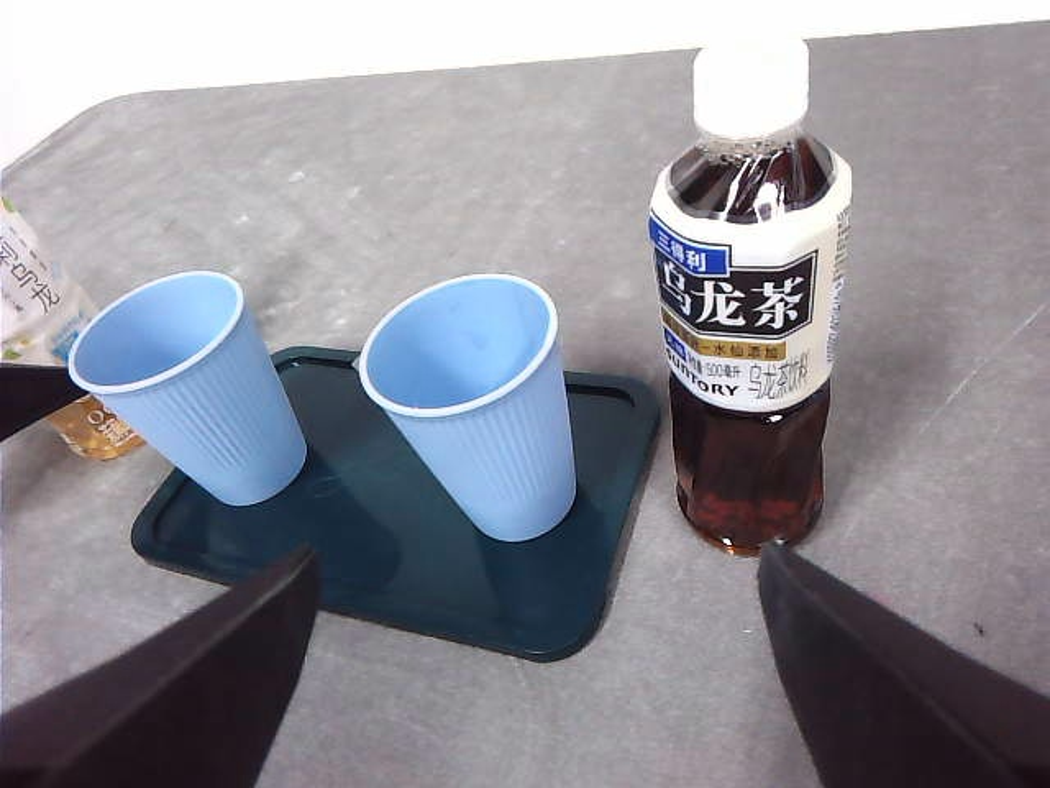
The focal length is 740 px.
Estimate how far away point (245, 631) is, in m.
0.10
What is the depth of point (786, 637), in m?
0.11
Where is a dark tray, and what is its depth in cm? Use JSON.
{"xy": [406, 565], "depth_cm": 35.1}
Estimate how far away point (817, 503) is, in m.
0.31
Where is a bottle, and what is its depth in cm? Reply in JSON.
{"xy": [748, 212], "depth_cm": 20.6}
